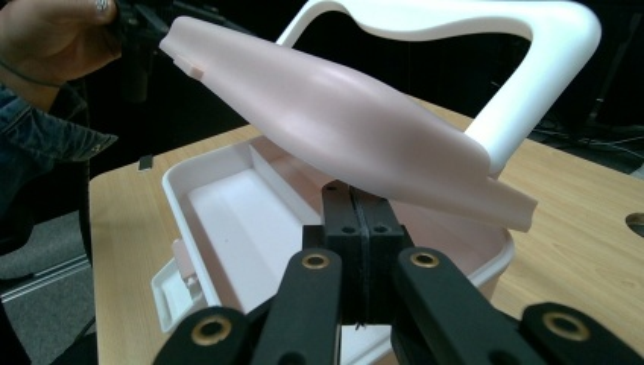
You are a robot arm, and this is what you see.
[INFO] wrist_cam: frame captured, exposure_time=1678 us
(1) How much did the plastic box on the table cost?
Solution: I can't tell what the box cost from the photo.
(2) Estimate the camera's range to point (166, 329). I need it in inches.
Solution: 11.5
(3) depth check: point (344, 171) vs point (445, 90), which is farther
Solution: point (445, 90)
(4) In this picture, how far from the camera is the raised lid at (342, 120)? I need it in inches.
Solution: 3.1
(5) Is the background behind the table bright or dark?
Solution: The background behind the table is mostly dark.
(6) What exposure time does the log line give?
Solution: The log line gives an exposure time of 1678 us.
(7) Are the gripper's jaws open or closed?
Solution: They look closed.
